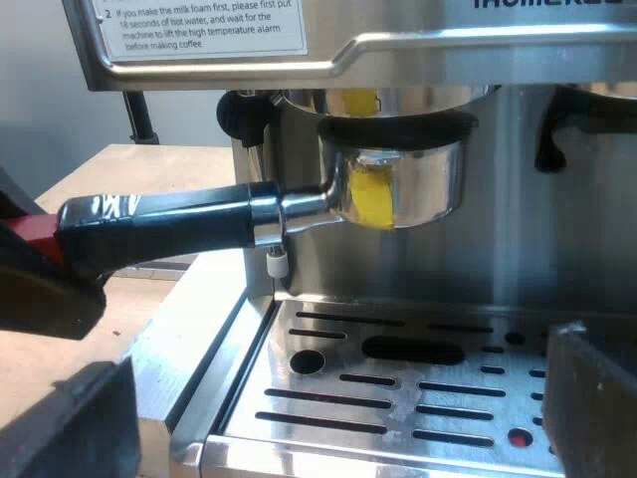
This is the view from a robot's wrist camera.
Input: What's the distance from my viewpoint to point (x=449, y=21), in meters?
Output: Estimated at 0.178 meters.
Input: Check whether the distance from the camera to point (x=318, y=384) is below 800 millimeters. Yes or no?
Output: Yes
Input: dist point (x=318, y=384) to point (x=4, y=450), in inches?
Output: My estimate is 9.9 inches.
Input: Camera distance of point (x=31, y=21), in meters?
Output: Approximately 1.131 meters.
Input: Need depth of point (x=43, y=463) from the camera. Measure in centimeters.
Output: 7.5 centimeters, roughly.
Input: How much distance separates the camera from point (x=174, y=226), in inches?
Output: Roughly 9.4 inches.
